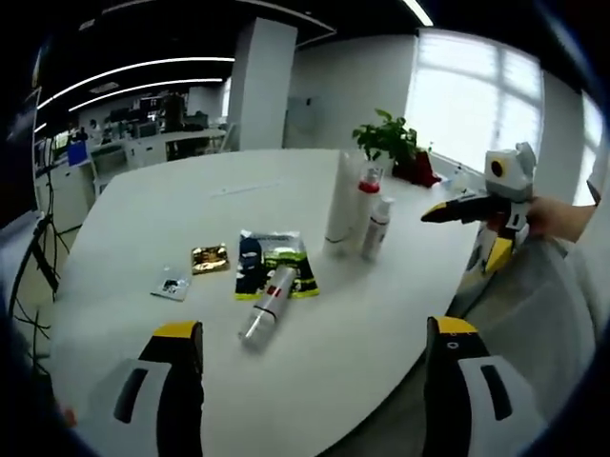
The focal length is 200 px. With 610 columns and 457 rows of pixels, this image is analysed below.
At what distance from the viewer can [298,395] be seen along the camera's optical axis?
0.154m

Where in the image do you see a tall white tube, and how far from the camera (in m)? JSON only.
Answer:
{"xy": [340, 200], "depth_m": 0.306}

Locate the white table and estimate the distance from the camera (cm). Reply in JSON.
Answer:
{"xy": [315, 333], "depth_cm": 22.6}

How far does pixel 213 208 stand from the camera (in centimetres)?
45.6

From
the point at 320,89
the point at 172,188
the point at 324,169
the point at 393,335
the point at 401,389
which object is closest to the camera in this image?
the point at 401,389

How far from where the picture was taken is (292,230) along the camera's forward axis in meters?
0.420

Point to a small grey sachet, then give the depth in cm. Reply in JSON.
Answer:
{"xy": [172, 284], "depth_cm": 24.7}

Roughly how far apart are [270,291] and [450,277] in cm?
35.8

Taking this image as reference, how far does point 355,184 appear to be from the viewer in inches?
12.09

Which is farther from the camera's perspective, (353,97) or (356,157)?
(353,97)

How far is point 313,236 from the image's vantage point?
0.411 m

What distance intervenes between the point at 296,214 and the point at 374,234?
0.212m

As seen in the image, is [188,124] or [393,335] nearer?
[393,335]

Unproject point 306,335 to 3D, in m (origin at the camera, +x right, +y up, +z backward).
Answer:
(-0.004, -0.131, -0.222)

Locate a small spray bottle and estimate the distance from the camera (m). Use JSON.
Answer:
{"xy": [377, 228], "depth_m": 0.322}

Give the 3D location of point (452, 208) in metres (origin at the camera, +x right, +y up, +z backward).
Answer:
(0.217, 0.031, -0.250)

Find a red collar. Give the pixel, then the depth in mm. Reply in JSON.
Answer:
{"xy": [369, 188], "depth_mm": 326}

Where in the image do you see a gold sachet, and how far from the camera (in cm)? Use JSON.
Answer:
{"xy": [210, 258], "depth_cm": 31.1}

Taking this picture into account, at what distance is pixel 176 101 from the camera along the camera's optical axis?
9.076 ft

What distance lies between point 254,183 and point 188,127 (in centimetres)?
283.9

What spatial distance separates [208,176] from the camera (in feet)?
2.139

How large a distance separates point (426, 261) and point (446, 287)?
0.080 m

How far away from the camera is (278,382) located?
16.5cm
